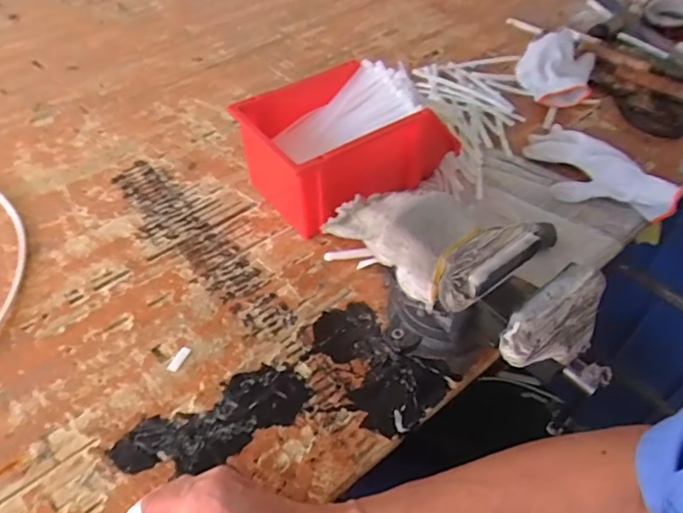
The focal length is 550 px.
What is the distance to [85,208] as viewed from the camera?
2.241 ft

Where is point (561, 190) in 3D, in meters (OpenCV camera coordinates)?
(0.284, -0.085, 0.704)

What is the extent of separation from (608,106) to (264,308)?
0.63 meters

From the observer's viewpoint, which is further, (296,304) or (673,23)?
(673,23)

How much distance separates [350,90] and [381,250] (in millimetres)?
258

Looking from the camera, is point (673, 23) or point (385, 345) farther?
point (673, 23)

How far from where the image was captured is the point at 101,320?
1.853 feet

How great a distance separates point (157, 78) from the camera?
36.53 inches

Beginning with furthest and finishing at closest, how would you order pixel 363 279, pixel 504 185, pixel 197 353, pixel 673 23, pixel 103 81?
pixel 673 23 > pixel 103 81 > pixel 504 185 > pixel 363 279 > pixel 197 353

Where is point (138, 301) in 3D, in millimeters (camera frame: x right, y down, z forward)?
(-215, 48, 577)

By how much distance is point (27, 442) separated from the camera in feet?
1.56

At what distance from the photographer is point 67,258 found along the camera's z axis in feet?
2.04

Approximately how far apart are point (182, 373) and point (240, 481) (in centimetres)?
15.8

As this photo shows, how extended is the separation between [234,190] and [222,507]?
431 millimetres

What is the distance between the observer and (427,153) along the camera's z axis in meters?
0.69

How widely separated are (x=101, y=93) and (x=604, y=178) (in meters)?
0.77

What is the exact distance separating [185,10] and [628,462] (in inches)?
43.55

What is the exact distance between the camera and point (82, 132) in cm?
80.1

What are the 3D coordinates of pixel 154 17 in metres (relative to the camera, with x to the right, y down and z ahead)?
(-0.372, -0.475, 1.082)

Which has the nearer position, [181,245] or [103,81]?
[181,245]

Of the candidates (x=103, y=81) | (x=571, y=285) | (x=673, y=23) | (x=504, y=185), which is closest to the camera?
(x=571, y=285)

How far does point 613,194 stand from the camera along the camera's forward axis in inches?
26.94

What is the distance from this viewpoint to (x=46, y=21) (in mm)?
1076
